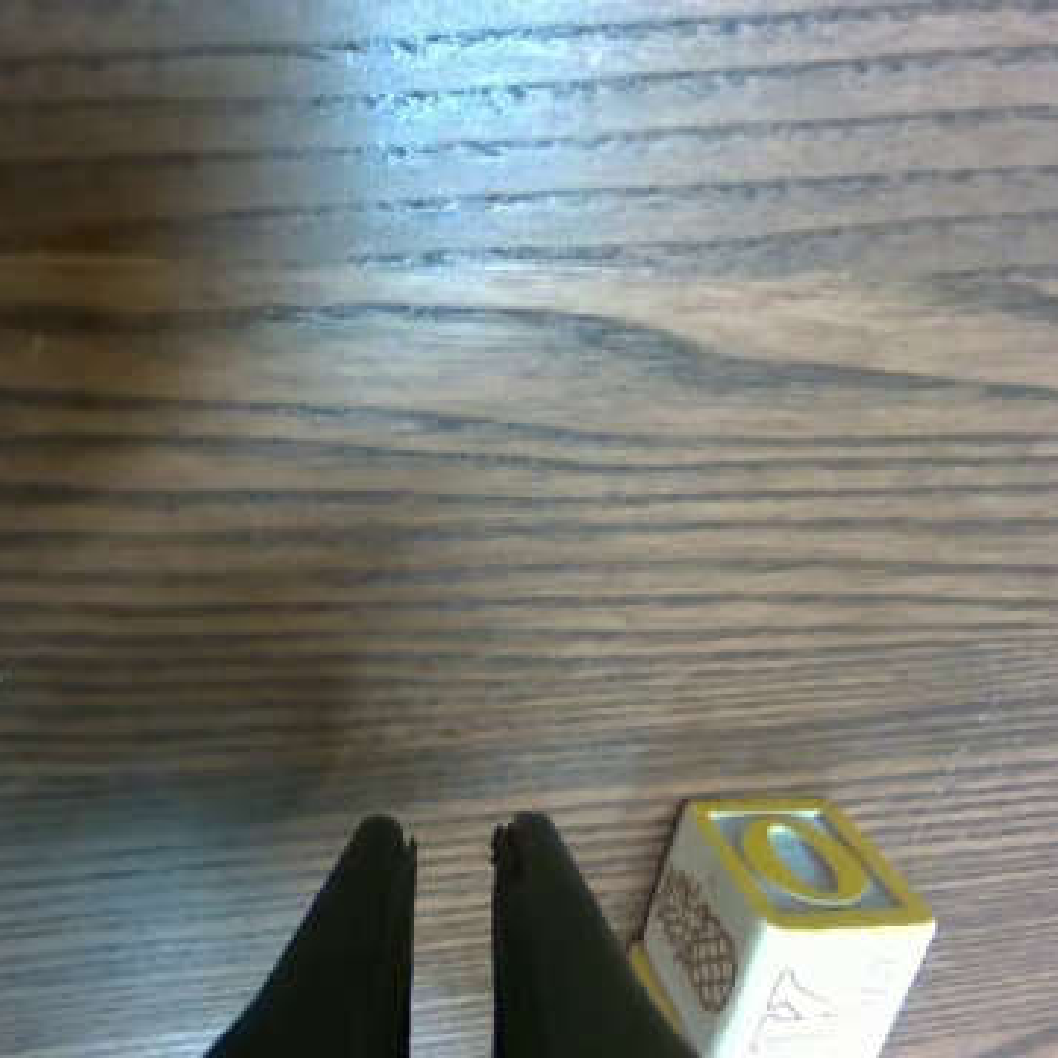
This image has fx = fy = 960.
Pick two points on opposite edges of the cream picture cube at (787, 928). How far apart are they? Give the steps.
Physical size ≈ 4.6 cm
Endpoints: (645, 928), (933, 928)
Size in the image = 933 - 645 = 288 px
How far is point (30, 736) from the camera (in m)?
0.131
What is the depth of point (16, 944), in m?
0.144
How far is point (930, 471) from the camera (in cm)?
14.6
